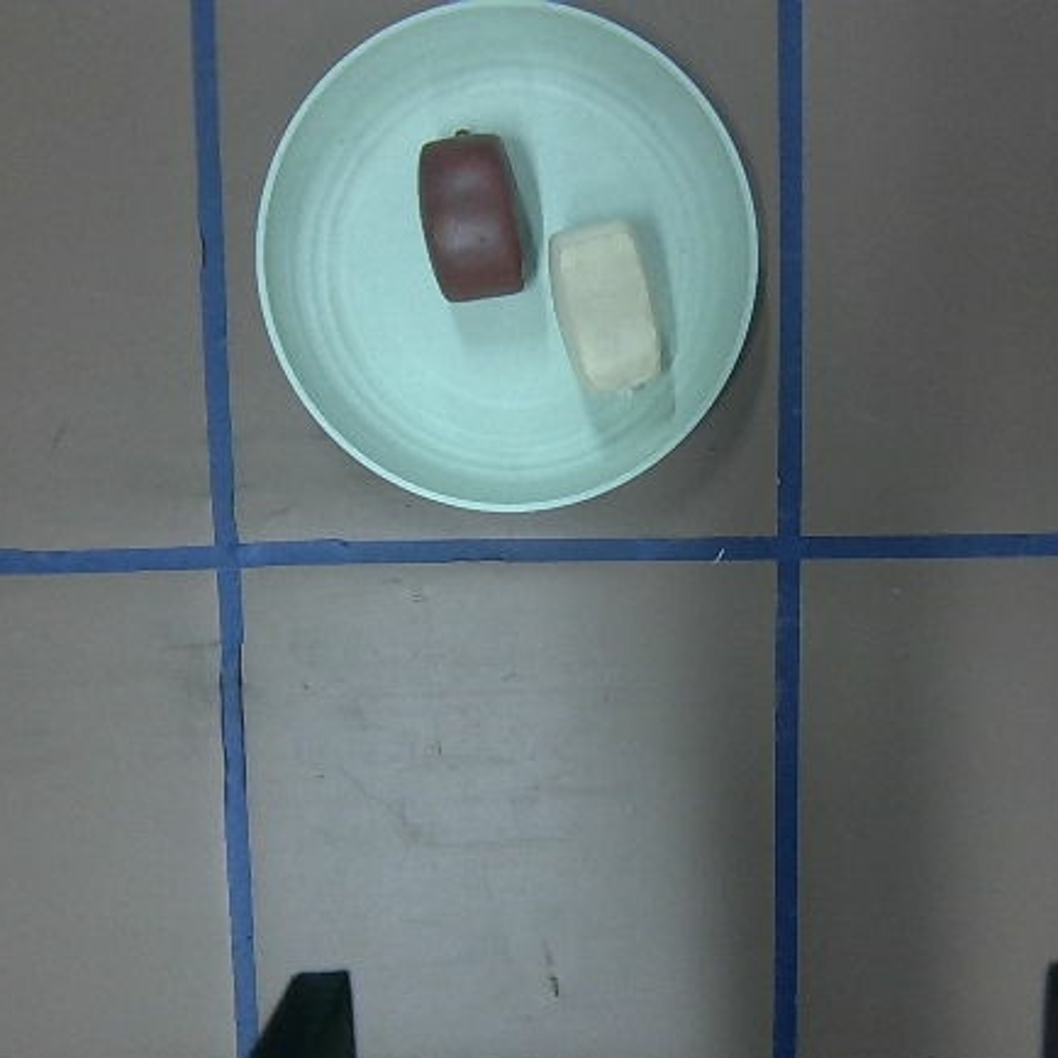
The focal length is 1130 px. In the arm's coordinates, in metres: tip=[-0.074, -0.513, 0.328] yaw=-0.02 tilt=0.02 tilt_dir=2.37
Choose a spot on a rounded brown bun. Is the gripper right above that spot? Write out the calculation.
Rounded brown bun: pixel (471, 218)
Spot straight below the gripper: (646, 653)
Error right in the picture ≈ -0.067 m
Error up in the picture ≈ 0.175 m
Picture right, in the arm's axes = (cos(yaw), sin(yaw)) = (cos(-0.02), sin(-0.02)) = (1.000, -0.020)
Picture up, in the arm's axes = (-sin(yaw), cos(yaw)) = (0.020, 1.000)
Move = error right × picture right + error up × picture up = -0.067 × (1.000, -0.020) + 0.175 × (0.020, 1.000) = (-0.064, 0.176) m
New position = tip + move = (-0.074, -0.513) + (-0.064, 0.176) = (-0.138, -0.337) m
Distance to move = √((-0.064)² + 0.176²) = 0.187 m
Lined up (within 0.02 m)? 0.187 ≥ 0.02, so no
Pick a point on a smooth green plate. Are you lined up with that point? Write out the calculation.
Smooth green plate: pixel (342, 366)
Spot straight below the gripper: (646, 653)
Error right in the picture ≈ -0.126 m
Error up in the picture ≈ 0.123 m
Picture right, in the arm's axes = (cos(yaw), sin(yaw)) = (cos(-0.02), sin(-0.02)) = (1.000, -0.020)
Picture up, in the arm's axes = (-sin(yaw), cos(yaw)) = (0.020, 1.000)
Move = error right × picture right + error up × picture up = -0.126 × (1.000, -0.020) + 0.123 × (0.020, 1.000) = (-0.124, 0.126) m
New position = tip + move = (-0.074, -0.513) + (-0.124, 0.126) = (-0.198, -0.387) m
Distance to move = √((-0.124)² + 0.126²) = 0.177 m
Lined up (within 0.02 m)? 0.177 ≥ 0.02, so no
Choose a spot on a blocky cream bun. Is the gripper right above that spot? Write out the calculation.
Blocky cream bun: pixel (610, 303)
Spot straight below the gripper: (646, 653)
Error right in the picture ≈ -0.014 m
Error up in the picture ≈ 0.143 m
Picture right, in the arm's axes = (cos(yaw), sin(yaw)) = (cos(-0.02), sin(-0.02)) = (1.000, -0.020)
Picture up, in the arm's axes = (-sin(yaw), cos(yaw)) = (0.020, 1.000)
Move = error right × picture right + error up × picture up = -0.014 × (1.000, -0.020) + 0.143 × (0.020, 1.000) = (-0.011, 0.143) m
New position = tip + move = (-0.074, -0.513) + (-0.011, 0.143) = (-0.085, -0.370) m
Distance to move = √((-0.011)² + 0.143²) = 0.143 m
Lined up (within 0.02 m)? 0.143 ≥ 0.02, so no
